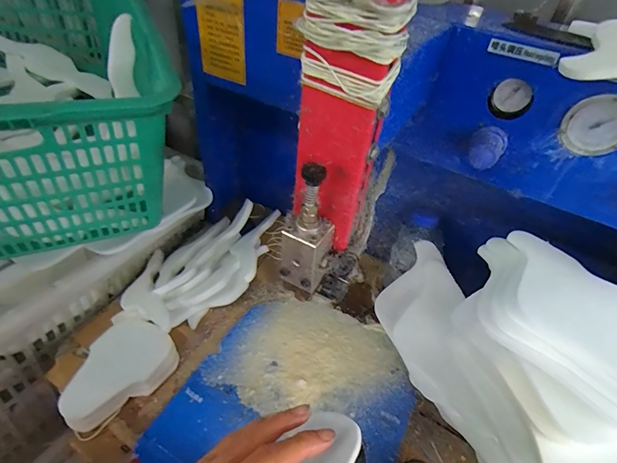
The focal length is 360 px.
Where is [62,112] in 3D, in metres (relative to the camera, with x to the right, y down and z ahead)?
(-0.230, -0.111, 0.332)

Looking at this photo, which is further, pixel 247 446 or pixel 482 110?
pixel 482 110

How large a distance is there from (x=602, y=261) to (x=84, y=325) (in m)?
0.770

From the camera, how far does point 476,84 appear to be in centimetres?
37.1

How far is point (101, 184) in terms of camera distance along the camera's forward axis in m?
0.435

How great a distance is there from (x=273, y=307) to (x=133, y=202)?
0.278 metres

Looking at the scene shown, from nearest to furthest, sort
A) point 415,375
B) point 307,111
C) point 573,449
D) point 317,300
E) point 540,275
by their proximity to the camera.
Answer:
1. point 307,111
2. point 573,449
3. point 540,275
4. point 415,375
5. point 317,300

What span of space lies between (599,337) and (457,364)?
6.08 inches

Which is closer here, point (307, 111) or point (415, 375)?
point (307, 111)

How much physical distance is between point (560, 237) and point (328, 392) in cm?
40.5

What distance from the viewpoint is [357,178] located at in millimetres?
276

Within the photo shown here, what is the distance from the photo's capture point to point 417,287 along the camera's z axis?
555 mm

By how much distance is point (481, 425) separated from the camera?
1.402 feet

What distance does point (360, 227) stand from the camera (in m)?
0.334

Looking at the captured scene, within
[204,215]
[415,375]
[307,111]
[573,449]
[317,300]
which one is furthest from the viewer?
[204,215]

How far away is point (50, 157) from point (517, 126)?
1.615ft

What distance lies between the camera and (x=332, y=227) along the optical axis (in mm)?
312

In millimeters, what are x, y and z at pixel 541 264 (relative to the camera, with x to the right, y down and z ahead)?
(284, 41, 433)

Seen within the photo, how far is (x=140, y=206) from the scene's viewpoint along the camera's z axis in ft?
1.650

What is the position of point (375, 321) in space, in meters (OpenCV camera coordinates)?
(0.115, 0.155, 0.615)

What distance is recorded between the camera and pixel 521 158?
382 millimetres

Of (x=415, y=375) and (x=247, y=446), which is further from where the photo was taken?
(x=415, y=375)

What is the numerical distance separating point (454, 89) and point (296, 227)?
9.33 inches
